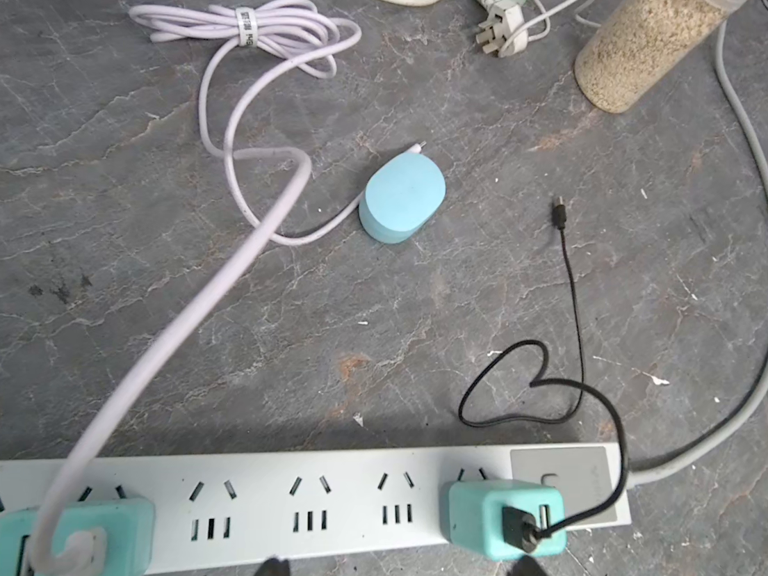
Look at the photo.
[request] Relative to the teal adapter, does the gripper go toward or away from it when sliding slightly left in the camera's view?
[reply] toward
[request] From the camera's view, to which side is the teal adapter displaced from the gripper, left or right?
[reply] left
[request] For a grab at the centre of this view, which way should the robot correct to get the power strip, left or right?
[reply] left
